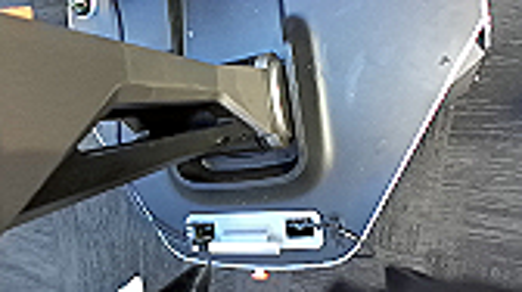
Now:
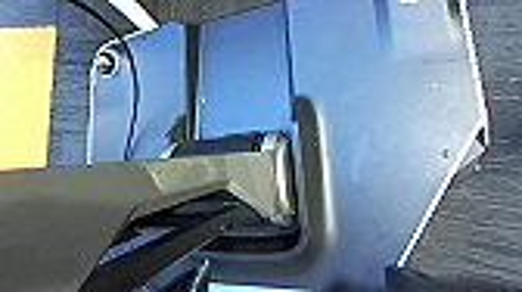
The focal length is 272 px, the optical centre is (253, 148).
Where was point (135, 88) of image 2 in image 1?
[120, 31]
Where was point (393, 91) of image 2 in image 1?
[389, 0]
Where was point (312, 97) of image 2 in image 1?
[305, 17]
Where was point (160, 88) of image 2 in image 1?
[143, 25]
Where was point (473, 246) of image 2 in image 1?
[469, 168]
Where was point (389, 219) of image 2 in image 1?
[386, 134]
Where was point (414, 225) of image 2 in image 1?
[411, 136]
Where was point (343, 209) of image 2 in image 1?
[340, 129]
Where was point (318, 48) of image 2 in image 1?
out of view
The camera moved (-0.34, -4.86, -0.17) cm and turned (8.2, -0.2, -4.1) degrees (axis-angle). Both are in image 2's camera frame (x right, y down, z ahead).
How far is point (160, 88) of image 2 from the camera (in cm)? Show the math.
Same point in image 1: (143, 25)
Lens distortion: small
Without the rotation = (143, 25) rotated by (-8.2, 0.2, 4.1) degrees = (157, 62)
Shift in y = 62 - 88 = -26 px
Pixels from centre = 62 - 148 = -86 px
Depth = (focal length * move down - pixels from centre * move ahead) / shift = (272 * (-4.86) - (-86) * (-0.17)) / (-26) = (-1321.92 - 14.62) / (-26) = -1336.54 / (-26) = 51.4 cm
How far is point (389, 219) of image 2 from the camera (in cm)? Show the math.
Same point in image 1: (386, 134)
Lens distortion: small
Without the rotation = (386, 134) rotated by (-8.2, 0.2, 4.1) degrees = (387, 183)
Shift in y = 183 - 219 = -36 px
Pixels from centre = 183 - 148 = 35 px
Depth = (focal length * move down - pixels from centre * move ahead) / shift = (272 * (-4.86) - 35 * (-0.17)) / (-36) = (-1321.92 - (-5.95)) / (-36) = -1315.97 / (-36) = 36.6 cm
